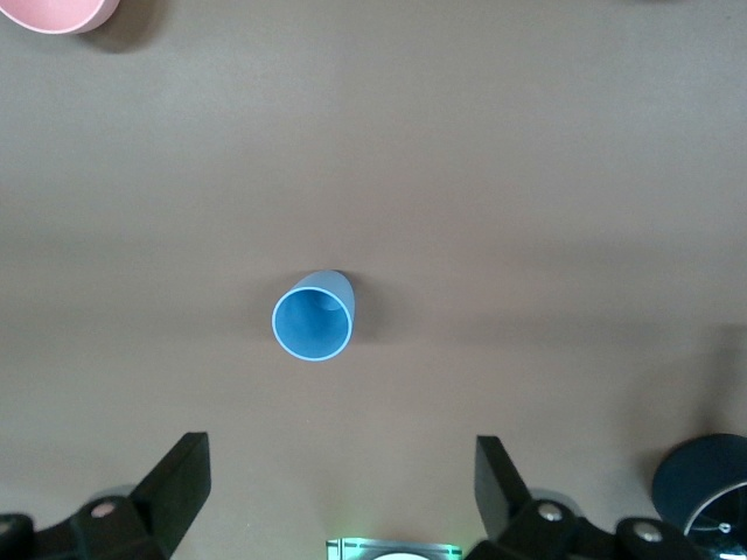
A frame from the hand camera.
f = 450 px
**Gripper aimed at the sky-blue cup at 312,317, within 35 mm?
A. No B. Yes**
A. No

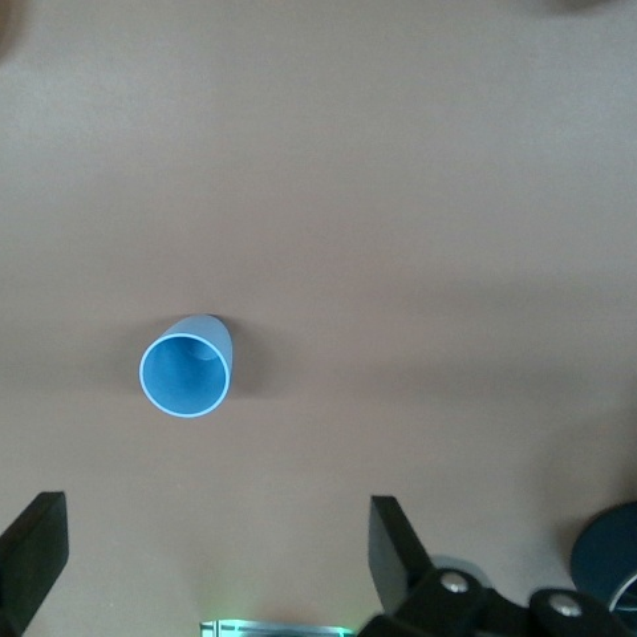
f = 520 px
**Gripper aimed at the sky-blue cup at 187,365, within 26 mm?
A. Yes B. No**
B. No

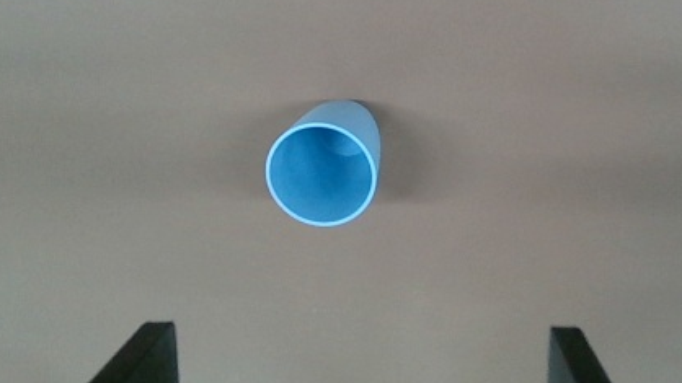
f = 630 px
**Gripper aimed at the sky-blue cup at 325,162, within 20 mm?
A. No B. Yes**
A. No

